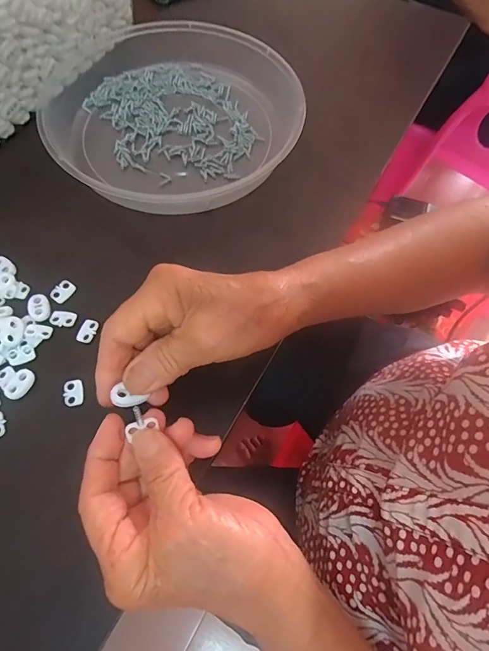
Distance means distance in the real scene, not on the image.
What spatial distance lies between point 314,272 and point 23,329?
220 millimetres

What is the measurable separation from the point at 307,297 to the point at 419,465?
0.131m

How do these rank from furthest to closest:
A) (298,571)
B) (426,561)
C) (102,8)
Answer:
(102,8) > (426,561) > (298,571)

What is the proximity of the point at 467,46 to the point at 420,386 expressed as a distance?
702 millimetres

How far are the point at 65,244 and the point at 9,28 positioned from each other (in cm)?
18.0

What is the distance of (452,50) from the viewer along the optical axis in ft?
1.679

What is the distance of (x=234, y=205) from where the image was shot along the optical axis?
352 millimetres

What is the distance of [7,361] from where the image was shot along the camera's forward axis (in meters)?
0.296

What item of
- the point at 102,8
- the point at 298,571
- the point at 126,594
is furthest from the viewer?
the point at 102,8

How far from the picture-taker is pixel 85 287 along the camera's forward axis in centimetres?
32.6

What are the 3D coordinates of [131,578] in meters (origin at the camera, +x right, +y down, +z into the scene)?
(-0.052, 0.117, 0.185)

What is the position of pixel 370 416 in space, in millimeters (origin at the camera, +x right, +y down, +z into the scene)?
(107, 77, 342)

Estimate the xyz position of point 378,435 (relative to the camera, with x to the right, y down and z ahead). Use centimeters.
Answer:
(10.7, 8.8, 32.1)

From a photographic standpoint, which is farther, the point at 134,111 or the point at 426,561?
the point at 134,111

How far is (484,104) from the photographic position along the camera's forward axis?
0.693 metres

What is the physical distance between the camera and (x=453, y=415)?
245 mm

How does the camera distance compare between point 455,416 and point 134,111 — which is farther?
point 134,111

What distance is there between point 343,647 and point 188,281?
0.687 ft

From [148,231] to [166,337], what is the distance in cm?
15.3

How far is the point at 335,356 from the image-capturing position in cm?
47.5

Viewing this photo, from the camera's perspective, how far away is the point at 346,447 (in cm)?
34.6

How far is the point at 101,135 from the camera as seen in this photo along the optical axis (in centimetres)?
39.4

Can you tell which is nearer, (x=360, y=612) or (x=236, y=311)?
(x=236, y=311)
